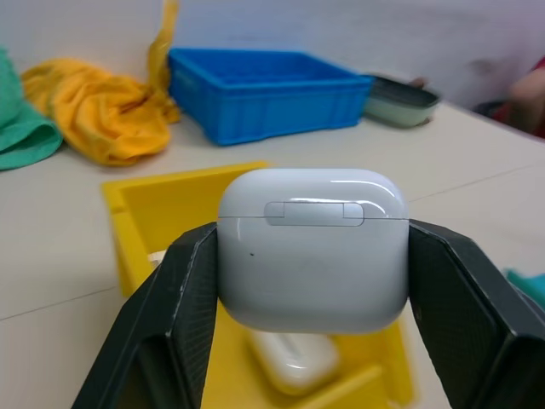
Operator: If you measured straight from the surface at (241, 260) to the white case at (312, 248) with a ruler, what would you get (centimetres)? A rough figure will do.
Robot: 2 cm.
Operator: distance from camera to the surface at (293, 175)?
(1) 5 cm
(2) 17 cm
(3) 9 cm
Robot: 3
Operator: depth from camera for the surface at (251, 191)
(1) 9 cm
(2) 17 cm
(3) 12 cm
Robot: 1
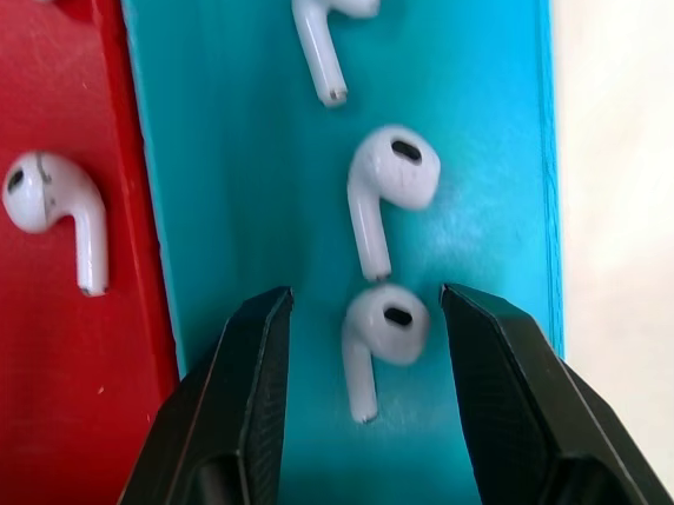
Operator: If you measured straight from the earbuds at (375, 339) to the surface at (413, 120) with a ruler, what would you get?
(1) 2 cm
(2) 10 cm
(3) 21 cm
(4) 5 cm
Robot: 4
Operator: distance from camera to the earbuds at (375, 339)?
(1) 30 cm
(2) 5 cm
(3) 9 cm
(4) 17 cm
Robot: 3
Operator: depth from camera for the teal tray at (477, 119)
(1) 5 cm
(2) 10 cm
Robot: 2
